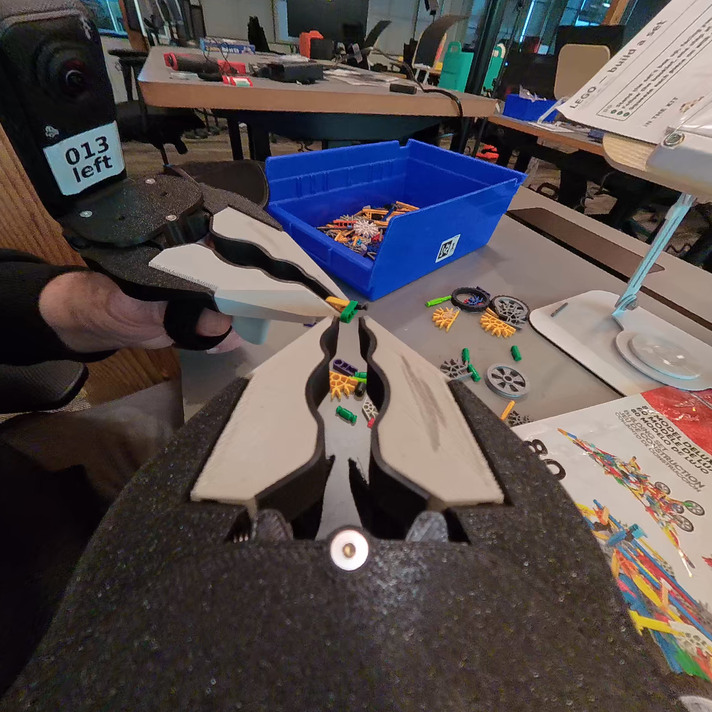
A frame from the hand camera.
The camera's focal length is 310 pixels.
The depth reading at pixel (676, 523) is eight inches.
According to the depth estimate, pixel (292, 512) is three inches from the camera.
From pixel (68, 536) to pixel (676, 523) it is fifteen inches.
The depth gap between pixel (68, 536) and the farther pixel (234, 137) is seventy-four inches.
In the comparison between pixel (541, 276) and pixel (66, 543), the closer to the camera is pixel (66, 543).
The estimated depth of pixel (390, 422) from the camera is three inches.
